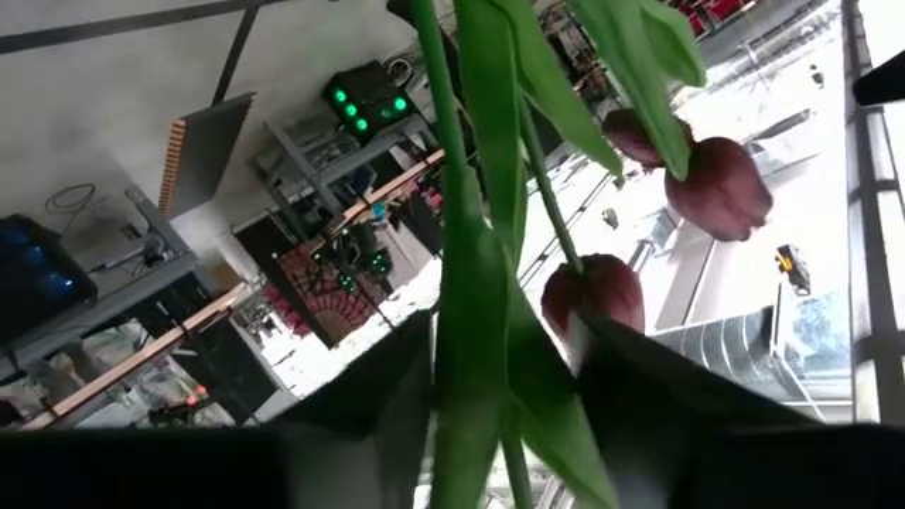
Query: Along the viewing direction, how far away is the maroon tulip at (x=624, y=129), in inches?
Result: I'd estimate 7.2 inches.
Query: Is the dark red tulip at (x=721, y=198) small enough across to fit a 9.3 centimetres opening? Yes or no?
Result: yes
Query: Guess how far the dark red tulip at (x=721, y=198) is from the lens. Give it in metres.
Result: That's 0.170 metres.
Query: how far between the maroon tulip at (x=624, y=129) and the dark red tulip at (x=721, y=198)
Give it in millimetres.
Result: It's about 45 millimetres.
